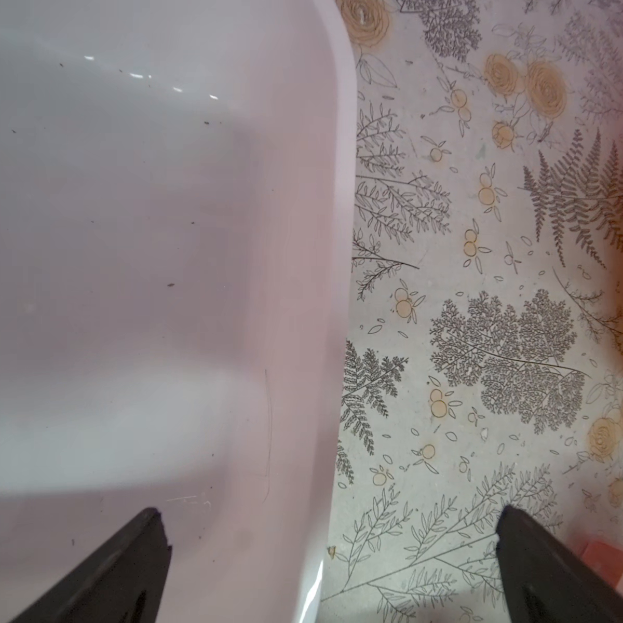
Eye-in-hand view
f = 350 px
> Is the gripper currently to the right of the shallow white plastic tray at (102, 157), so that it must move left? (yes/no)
yes
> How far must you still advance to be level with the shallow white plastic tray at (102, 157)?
10.7 cm
